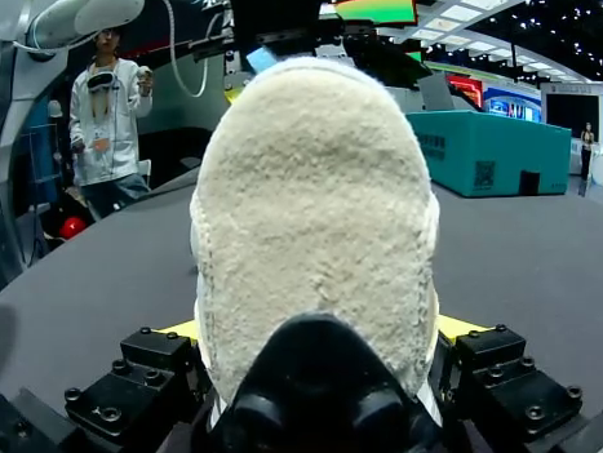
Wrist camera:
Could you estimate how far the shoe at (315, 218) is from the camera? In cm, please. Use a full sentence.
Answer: The camera sees the shoe at (315, 218) at a depth of 6.2 cm.
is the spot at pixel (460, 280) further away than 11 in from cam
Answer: no
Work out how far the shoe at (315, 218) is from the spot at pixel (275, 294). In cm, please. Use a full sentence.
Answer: The shoe at (315, 218) and the spot at pixel (275, 294) are 2.0 cm apart.
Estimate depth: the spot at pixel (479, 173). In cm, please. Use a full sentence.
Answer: The estimated depth of the spot at pixel (479, 173) from the camera is 36.5 cm.
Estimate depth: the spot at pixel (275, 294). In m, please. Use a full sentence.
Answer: Measured from the camera, the spot at pixel (275, 294) is 0.062 m away.
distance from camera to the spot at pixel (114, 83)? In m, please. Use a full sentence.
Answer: The spot at pixel (114, 83) appears at a camera distance of 1.098 m.
